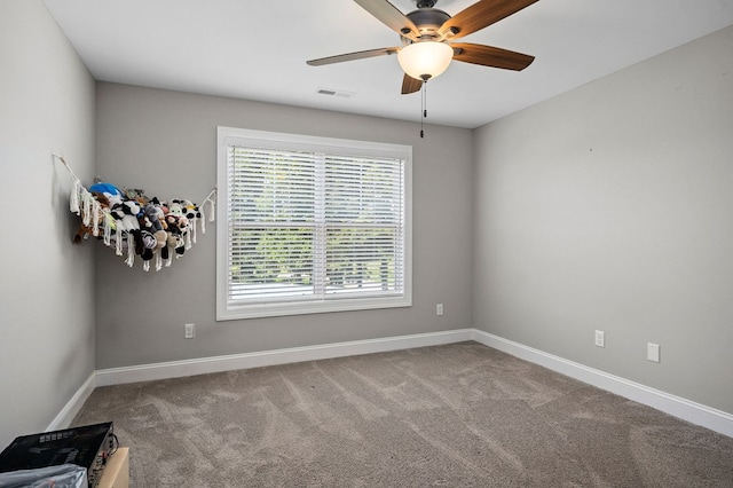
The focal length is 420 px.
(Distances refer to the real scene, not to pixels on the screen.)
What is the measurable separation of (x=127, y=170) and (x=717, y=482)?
14.5 feet

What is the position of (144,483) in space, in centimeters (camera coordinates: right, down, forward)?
(-111, 120, 209)

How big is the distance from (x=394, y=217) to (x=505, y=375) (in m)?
1.95

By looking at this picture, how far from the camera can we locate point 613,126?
334 cm

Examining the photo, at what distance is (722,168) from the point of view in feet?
8.72

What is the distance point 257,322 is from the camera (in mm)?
3979

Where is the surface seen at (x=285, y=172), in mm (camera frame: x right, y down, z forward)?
(-785, -696, 4074)

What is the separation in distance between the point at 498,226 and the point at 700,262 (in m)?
2.01

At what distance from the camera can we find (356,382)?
3.55 metres

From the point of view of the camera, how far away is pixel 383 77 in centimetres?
338

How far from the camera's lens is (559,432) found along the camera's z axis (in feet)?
8.66

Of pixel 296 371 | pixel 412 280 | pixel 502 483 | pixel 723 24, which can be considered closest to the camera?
pixel 502 483

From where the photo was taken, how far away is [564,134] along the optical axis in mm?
3787

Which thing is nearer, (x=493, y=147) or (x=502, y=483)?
(x=502, y=483)

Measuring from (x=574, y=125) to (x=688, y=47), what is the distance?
98 cm

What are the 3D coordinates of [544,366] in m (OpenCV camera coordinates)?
(1.68, 1.15, 3.94)

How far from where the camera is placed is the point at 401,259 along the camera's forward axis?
4.66 metres

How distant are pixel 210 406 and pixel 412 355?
2062 millimetres

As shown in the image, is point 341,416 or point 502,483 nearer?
point 502,483

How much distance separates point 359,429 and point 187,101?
3068 mm

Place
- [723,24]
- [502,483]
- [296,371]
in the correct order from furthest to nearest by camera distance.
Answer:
[296,371]
[723,24]
[502,483]

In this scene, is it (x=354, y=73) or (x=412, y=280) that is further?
(x=412, y=280)

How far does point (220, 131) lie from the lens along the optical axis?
3.81m
